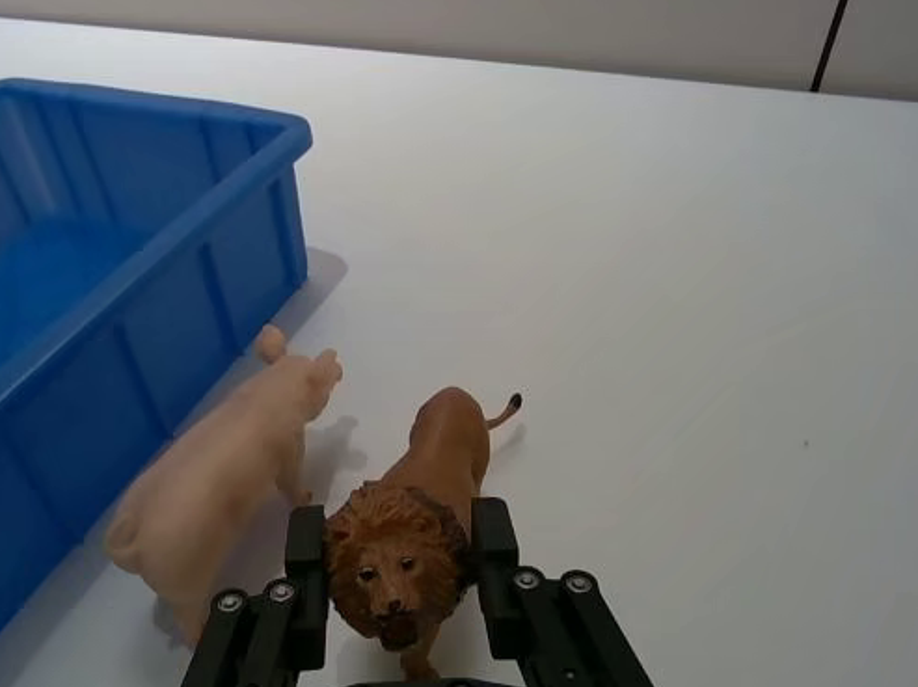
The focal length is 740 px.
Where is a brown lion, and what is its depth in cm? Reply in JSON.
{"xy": [444, 438], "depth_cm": 18.6}
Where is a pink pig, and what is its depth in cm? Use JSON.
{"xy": [224, 498], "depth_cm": 19.2}
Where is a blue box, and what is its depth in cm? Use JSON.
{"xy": [189, 313], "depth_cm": 26.1}
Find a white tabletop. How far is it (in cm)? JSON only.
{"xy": [717, 250], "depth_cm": 33.0}
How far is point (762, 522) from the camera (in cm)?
22.7
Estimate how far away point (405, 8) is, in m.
0.516
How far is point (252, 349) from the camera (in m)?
0.304
